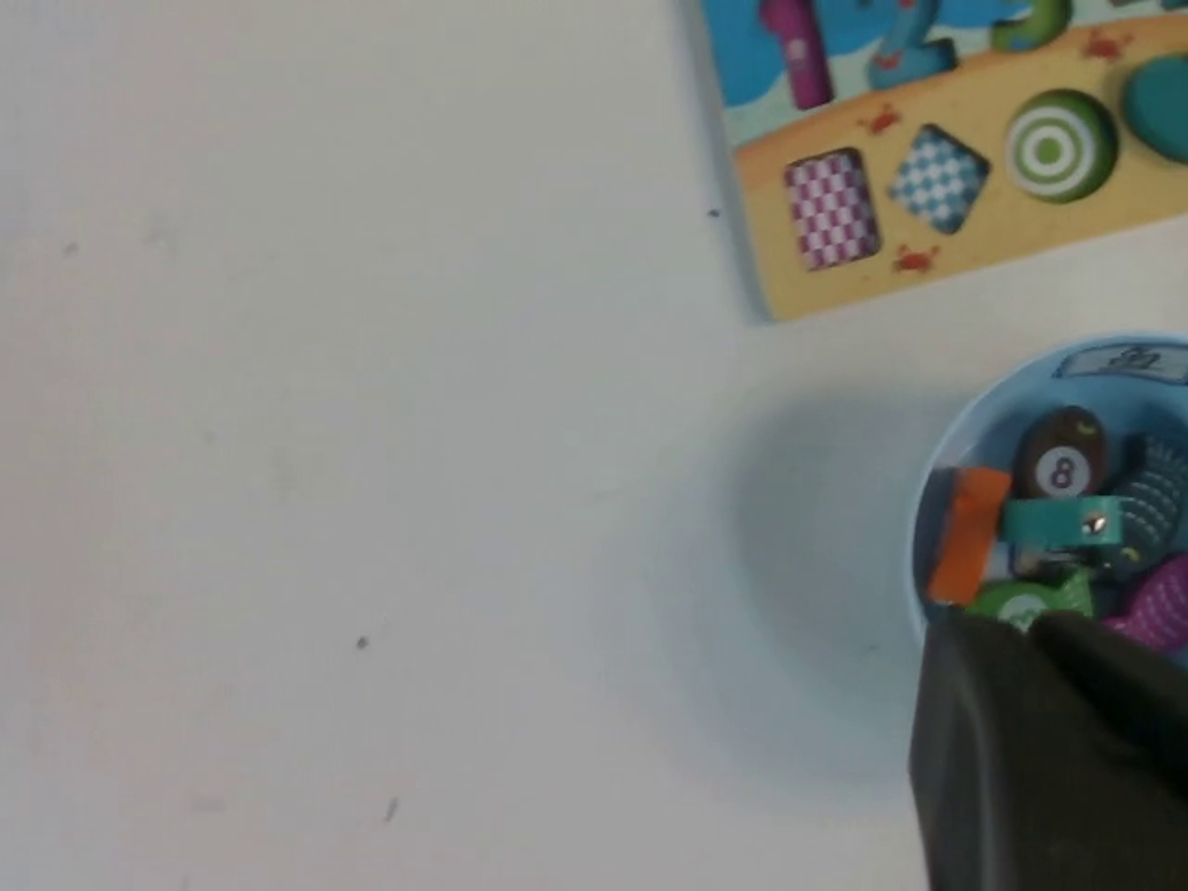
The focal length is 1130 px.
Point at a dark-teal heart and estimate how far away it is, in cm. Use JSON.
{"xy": [1157, 91], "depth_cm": 33.8}
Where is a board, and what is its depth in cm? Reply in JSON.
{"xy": [917, 140], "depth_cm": 34.6}
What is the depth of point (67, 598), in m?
0.352
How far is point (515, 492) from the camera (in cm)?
34.7
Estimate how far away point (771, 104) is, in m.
0.351
